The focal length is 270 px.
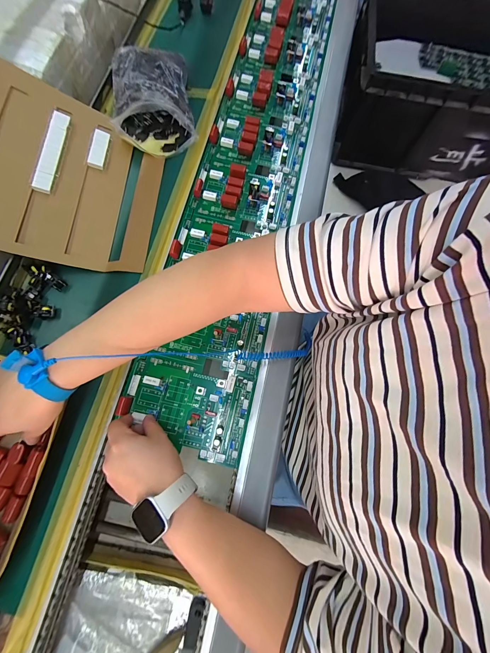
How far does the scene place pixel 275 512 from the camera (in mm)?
571

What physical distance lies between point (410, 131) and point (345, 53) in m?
0.236

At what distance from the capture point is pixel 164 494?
0.854ft

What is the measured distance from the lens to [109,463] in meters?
0.283

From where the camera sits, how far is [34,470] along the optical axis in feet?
0.980

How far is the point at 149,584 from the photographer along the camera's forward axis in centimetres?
38.4

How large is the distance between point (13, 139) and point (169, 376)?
44.6cm

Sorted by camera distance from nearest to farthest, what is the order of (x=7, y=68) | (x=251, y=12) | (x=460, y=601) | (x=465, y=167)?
1. (x=460, y=601)
2. (x=7, y=68)
3. (x=251, y=12)
4. (x=465, y=167)

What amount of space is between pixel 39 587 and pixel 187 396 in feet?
0.842

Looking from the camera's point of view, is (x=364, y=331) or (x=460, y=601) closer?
(x=460, y=601)

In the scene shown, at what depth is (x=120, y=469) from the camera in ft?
0.919

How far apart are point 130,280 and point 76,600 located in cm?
44.2

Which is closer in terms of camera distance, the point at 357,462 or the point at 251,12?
the point at 357,462

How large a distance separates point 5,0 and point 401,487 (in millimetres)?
878

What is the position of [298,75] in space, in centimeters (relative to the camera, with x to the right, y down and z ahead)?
(10.6, -49.9, 54.0)

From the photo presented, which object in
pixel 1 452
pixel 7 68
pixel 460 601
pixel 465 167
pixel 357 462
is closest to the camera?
pixel 460 601

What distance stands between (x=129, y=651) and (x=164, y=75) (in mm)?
849

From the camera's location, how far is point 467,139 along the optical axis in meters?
0.662

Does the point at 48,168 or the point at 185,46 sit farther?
the point at 185,46

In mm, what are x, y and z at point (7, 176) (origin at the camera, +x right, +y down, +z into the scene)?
(-379, -239, 434)

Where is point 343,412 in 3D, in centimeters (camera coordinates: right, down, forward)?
(9.3, 8.2, 25.7)

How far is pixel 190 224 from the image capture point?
0.448 m

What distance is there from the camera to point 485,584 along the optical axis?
15.4 cm
